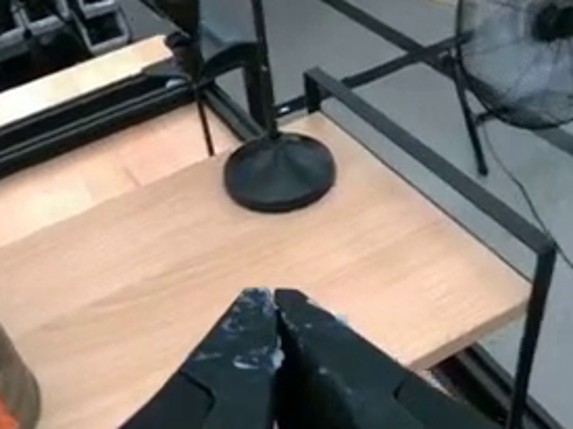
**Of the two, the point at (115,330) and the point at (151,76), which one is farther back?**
The point at (151,76) is deeper.

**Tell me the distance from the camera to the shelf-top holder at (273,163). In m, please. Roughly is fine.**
I'd say 0.4 metres.

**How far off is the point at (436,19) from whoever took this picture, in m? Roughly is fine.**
The point at (436,19) sits about 2.6 metres away.

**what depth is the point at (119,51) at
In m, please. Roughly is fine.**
0.9 metres or so.

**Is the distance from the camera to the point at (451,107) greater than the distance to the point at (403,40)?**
no

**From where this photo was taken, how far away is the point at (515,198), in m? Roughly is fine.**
That's 1.8 metres.

